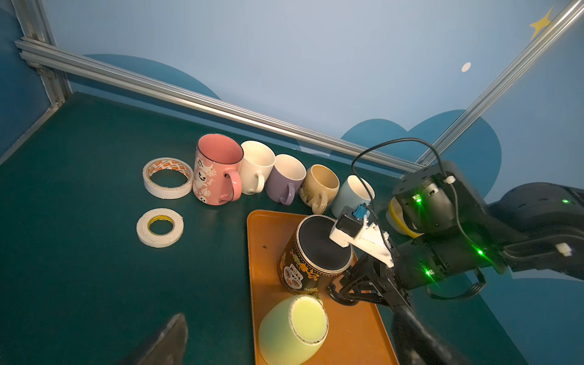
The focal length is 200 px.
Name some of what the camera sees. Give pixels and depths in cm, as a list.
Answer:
- green mug [293, 331]: 24.6 cm
- orange tray [271, 240]: 43.4 cm
- black mug [316, 249]: 32.8 cm

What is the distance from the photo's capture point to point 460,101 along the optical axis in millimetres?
690

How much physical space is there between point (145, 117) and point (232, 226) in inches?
13.56

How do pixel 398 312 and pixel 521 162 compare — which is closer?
pixel 398 312

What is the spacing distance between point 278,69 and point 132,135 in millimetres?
377

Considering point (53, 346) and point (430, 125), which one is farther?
point (430, 125)

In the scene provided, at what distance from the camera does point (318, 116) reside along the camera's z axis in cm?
65.6

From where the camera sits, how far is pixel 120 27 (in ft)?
1.398

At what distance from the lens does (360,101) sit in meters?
0.641

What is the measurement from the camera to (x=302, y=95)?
1.966 ft

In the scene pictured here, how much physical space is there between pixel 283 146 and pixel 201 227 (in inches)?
15.03

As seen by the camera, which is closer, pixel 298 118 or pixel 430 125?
pixel 298 118

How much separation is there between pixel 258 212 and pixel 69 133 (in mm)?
394

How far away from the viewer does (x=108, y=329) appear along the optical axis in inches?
10.14

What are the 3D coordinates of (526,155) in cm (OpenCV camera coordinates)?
(68.5, -11.6, 58.7)

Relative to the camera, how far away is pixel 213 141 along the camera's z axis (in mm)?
407

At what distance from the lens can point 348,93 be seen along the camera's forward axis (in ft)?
2.027

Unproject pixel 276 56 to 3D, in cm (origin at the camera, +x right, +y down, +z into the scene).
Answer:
(-3.0, -33.1, 50.9)
